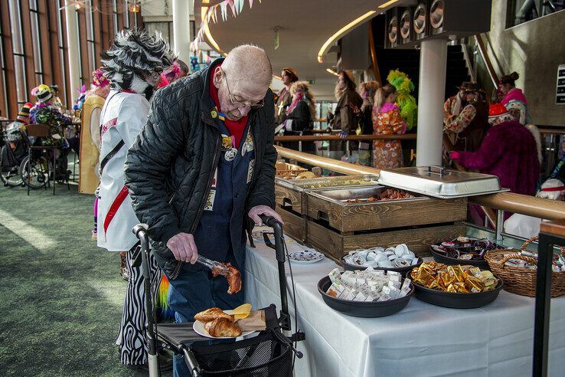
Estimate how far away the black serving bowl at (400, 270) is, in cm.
160.5
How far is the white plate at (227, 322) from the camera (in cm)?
149.8
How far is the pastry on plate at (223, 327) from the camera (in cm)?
145.6
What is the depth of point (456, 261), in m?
1.690
